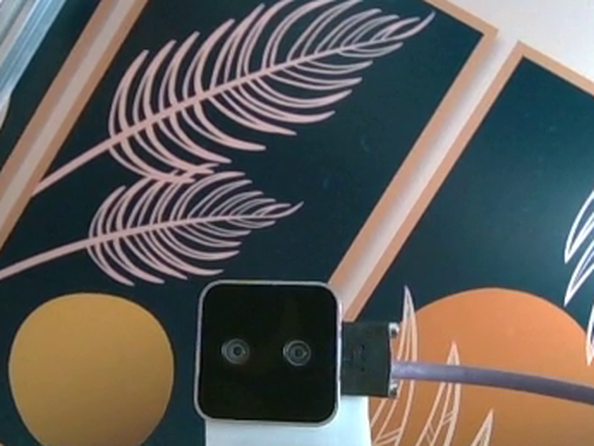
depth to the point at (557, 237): 668mm
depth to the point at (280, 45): 692mm
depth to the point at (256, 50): 692mm
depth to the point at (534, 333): 663mm
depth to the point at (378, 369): 206mm
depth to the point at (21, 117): 698mm
